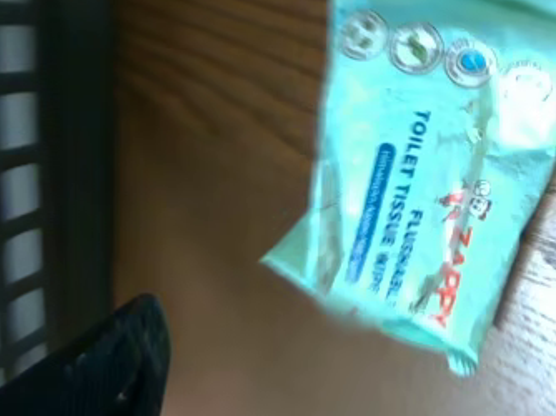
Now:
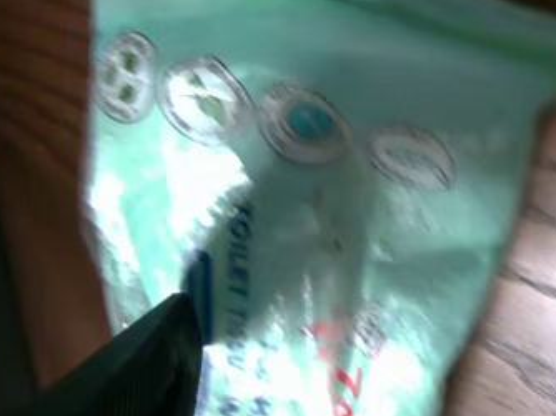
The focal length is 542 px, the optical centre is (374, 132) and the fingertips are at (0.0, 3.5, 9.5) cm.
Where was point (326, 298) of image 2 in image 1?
[461, 176]
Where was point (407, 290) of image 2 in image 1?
[506, 172]
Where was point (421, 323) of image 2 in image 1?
[514, 192]
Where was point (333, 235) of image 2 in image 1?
[474, 132]
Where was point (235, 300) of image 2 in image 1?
[403, 178]
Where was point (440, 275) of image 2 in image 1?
[526, 163]
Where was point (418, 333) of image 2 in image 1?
[512, 198]
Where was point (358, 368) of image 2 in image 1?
[469, 227]
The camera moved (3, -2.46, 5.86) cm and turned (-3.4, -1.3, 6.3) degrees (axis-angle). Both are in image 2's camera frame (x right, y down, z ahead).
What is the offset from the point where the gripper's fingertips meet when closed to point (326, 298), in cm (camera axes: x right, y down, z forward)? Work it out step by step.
Match in image 1: (461, 176)
Lens distortion: small
Without the rotation = (461, 176) rotated by (3.4, 1.3, -6.3) degrees = (476, 133)
Disparity in y = 133 - 298 = -165 px
Pixels from centre = 133 - 132 = 1 px
Depth = (focal length * move down - pixels from centre * move ahead) / disparity = (542 * (-2.46) - 1 * 5.86) / (-165) = (-1333.32 - 5.86) / (-165) = -1339.18 / (-165) = 8.1 cm
Right of the camera = (x - centre x) * depth / focal length = (326 - 374) * 8.1 / 542 = -0.7 cm
Down from the camera = (y - centre y) * depth / focal length = (298 - 132) * 8.1 / 542 = 2.5 cm
From the fingertips = (right, down, depth) - fingertips = (-0.7, 2.5, 8.1) - (0.0, 3.5, 9.5) = (-0.7, -1.0, -1.4) cm
If I closed now, would that point be between the fingertips? maybe
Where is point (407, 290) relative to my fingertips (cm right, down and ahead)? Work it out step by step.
Match in image 1: (506, 172)
Lens distortion: small
Without the rotation = (506, 172) rotated by (3.4, 1.3, -6.3) degrees = (521, 125)
Disparity in y = 125 - 290 = -165 px
Pixels from centre = 125 - 132 = -7 px
Depth = (focal length * move down - pixels from centre * move ahead) / disparity = (542 * (-2.46) - (-7) * 5.86) / (-165) = (-1333.32 - (-41.02)) / (-165) = -1292.3 / (-165) = 7.8 cm
Right of the camera = (x - centre x) * depth / focal length = (407 - 374) * 7.8 / 542 = 0.5 cm
Down from the camera = (y - centre y) * depth / focal length = (290 - 132) * 7.8 / 542 = 2.3 cm
From the fingertips = (right, down, depth) - fingertips = (0.5, 2.3, 7.8) - (0.0, 3.5, 9.5) = (0.5, -1.2, -1.7) cm
If I closed now, would that point be between the fingertips? maybe
